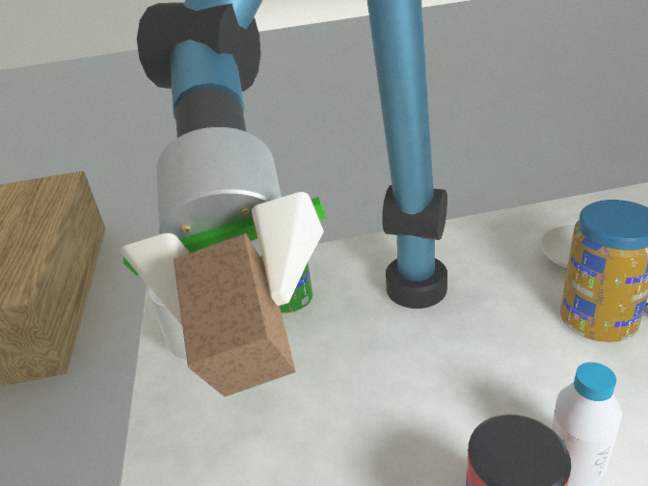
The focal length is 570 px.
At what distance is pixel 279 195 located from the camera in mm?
326

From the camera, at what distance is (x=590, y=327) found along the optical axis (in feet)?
2.101

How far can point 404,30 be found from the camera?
494 mm

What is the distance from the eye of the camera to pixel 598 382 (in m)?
0.452

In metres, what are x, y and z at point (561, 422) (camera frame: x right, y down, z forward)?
(0.200, 0.152, 0.478)

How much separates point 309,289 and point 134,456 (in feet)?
0.934

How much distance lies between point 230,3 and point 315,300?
0.449 meters

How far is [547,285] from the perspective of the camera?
0.741 m

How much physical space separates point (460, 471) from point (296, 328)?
0.888ft

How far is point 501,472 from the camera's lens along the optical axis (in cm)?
41.2

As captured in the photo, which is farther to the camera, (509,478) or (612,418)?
(612,418)

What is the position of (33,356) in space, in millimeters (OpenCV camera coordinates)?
(-821, 320, 1617)

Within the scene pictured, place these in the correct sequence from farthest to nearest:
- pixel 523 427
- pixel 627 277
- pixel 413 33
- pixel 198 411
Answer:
pixel 198 411
pixel 627 277
pixel 413 33
pixel 523 427

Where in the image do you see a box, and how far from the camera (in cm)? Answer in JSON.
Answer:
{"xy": [230, 317], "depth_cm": 26.6}

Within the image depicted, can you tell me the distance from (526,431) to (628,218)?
285 mm

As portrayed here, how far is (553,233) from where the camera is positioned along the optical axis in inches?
31.74

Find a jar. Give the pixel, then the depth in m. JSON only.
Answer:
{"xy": [610, 269], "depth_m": 0.590}

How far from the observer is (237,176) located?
30.4 cm

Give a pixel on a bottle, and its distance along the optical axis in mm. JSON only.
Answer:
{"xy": [588, 422], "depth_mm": 459}

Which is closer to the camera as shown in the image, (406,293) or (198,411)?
(198,411)
